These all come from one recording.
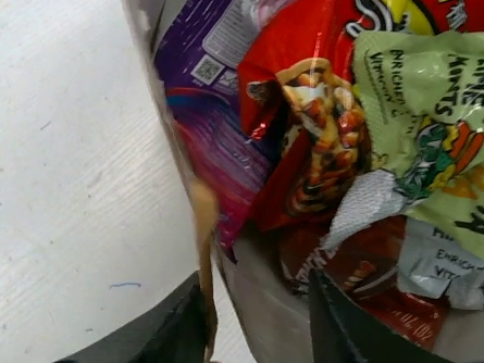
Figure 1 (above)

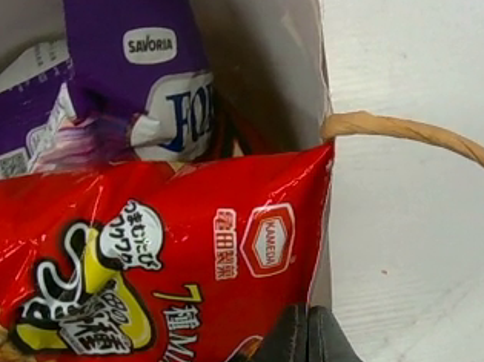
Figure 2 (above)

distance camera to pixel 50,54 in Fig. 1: 36.7 cm
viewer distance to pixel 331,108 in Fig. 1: 12.9 cm
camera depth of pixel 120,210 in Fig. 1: 35.9 cm
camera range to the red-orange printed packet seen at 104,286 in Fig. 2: 14.6 cm
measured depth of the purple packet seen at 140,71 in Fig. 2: 17.6 cm
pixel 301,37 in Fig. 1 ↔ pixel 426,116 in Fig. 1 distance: 4.5 cm
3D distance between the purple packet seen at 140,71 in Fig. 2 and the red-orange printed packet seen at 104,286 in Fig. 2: 6.3 cm
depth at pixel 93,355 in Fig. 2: 15.5 cm
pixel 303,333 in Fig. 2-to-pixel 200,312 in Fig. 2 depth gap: 2.8 cm
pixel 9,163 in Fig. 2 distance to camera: 18.8 cm
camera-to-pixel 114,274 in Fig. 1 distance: 35.2 cm
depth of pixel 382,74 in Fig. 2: 40.3 cm
